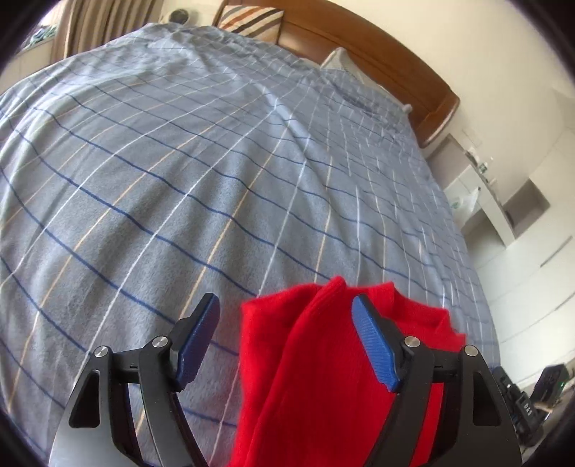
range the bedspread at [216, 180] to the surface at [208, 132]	0.10 metres
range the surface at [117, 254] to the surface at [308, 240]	0.18 metres
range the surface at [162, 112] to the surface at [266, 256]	0.26 metres
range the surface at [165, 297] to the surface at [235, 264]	0.06 metres
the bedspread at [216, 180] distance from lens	0.21 metres
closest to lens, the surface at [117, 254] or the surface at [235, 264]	the surface at [117, 254]
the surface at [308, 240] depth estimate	0.23 metres
